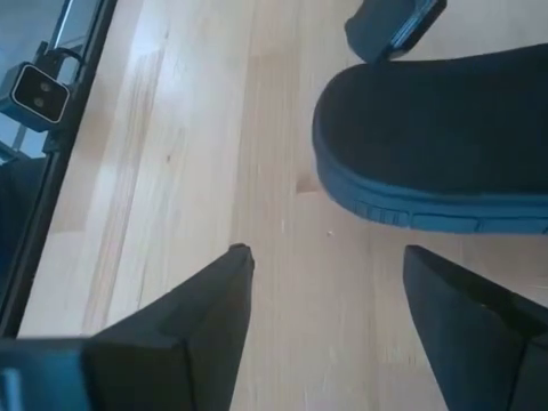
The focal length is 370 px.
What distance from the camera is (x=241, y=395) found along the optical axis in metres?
0.209

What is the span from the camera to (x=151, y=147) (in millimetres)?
321

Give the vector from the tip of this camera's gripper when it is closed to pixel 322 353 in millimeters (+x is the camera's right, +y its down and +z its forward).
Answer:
(8, 61, 90)

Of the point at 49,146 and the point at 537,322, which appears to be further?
the point at 49,146

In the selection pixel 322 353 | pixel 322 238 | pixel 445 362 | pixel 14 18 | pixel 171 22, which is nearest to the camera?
pixel 445 362

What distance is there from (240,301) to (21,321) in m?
0.312

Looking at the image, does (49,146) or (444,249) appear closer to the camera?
(444,249)

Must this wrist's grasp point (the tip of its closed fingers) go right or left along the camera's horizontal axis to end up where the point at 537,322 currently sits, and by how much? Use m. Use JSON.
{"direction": "right", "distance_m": 0.027}

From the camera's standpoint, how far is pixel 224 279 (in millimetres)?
78

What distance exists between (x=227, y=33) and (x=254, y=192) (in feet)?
0.549

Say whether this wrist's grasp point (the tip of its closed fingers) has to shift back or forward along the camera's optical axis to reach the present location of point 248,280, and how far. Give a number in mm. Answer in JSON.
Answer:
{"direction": "back", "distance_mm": 19}

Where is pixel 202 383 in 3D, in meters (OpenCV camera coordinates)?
(-0.012, 0.029, 0.062)

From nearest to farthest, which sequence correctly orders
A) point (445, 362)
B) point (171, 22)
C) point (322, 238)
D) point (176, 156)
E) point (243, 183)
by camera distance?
point (445, 362) → point (322, 238) → point (243, 183) → point (176, 156) → point (171, 22)

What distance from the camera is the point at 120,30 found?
0.417 m

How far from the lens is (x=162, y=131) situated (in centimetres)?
32.3

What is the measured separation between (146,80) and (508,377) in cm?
37.1

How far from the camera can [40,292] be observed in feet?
1.030

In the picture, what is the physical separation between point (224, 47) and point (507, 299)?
1.044 feet

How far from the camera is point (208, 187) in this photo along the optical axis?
0.910ft

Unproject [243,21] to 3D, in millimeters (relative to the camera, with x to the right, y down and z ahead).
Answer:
(-26, -164, 333)

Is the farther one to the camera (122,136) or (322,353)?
(122,136)

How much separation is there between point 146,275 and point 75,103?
0.209 metres

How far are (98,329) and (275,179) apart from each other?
0.541 feet

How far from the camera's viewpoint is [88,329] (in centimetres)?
27.6

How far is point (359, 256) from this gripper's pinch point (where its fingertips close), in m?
0.106

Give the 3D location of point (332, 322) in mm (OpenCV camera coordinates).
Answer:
(32, 64, 202)

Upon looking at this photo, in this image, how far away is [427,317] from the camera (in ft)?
0.297
